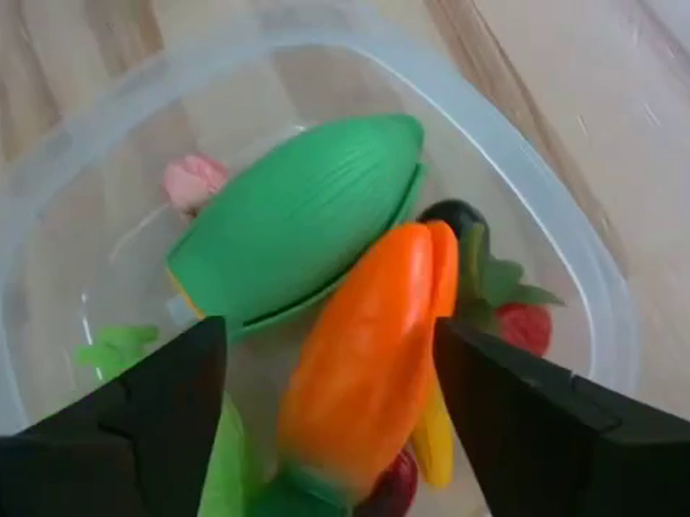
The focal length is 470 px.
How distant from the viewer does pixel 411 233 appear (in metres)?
0.121

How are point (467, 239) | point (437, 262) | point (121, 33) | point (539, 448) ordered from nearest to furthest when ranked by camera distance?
point (539, 448) → point (437, 262) → point (467, 239) → point (121, 33)

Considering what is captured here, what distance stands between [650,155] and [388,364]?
0.131 m

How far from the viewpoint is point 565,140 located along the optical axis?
0.180 m

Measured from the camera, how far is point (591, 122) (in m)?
0.181

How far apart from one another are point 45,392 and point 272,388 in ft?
0.302

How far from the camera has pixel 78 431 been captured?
0.185 feet

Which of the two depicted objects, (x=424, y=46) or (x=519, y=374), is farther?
(x=424, y=46)

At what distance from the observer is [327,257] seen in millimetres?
130

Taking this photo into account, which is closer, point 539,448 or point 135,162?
point 539,448

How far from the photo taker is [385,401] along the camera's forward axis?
11.3 cm

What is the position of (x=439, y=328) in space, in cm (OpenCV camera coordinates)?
(2.1, 1.6, 10.9)

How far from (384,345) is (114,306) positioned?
0.116 m

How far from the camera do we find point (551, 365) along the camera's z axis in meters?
0.084

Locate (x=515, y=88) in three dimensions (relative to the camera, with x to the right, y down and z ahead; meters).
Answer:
(0.065, -0.066, 0.188)

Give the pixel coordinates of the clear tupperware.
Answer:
(559, 244)

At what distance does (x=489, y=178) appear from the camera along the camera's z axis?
0.588 feet

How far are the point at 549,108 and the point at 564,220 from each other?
0.147ft
